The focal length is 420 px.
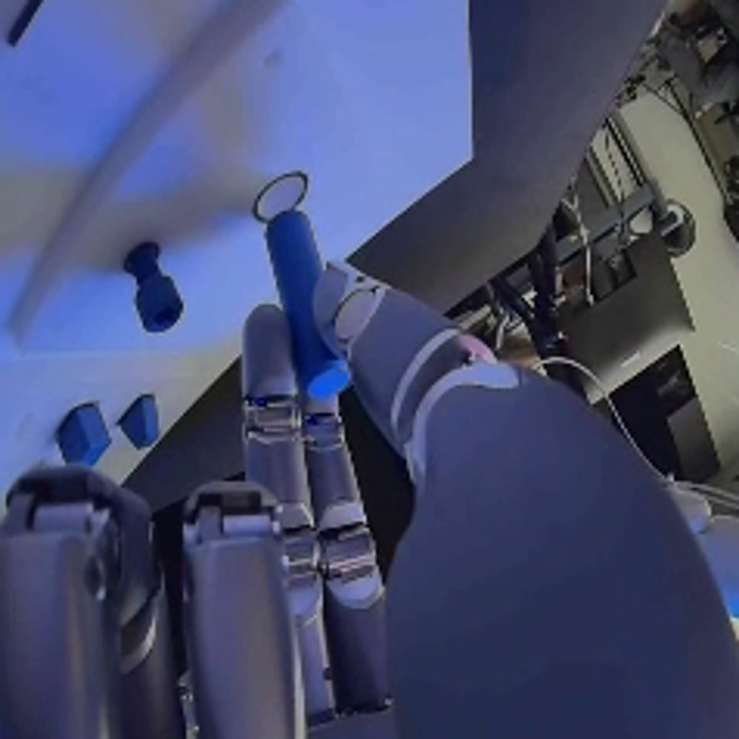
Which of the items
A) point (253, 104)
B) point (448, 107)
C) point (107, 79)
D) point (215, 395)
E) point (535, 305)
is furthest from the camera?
point (535, 305)

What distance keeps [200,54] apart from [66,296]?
69 millimetres

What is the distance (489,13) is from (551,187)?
28.8 centimetres

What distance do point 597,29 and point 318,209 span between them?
15.8cm

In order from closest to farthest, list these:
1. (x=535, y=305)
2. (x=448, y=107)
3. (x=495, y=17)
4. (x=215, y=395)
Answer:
(x=495, y=17) < (x=448, y=107) < (x=215, y=395) < (x=535, y=305)

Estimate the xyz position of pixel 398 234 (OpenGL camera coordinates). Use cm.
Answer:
(1.9, 7.2, -27.5)

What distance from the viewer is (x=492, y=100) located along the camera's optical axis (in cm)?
19.1

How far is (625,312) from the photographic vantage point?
4.292ft

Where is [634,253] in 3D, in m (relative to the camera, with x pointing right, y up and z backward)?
(0.934, 0.371, -1.307)

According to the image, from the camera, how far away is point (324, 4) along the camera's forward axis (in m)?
0.10

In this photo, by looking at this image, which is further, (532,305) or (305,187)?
(532,305)

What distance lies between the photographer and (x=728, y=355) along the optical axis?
2.40 metres

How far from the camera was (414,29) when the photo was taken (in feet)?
0.40

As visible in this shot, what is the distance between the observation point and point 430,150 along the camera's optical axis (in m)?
0.20

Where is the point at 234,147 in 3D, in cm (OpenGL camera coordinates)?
(-3.9, 5.2, -11.4)

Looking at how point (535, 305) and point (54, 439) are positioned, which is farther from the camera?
point (535, 305)

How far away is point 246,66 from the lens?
0.09 meters

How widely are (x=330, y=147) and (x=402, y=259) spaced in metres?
0.17

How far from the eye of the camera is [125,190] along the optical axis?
0.10 meters

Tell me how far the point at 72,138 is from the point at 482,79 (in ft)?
0.52

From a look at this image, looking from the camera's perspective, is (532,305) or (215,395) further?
(532,305)

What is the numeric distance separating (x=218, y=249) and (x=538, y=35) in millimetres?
152

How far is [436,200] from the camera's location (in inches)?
10.29
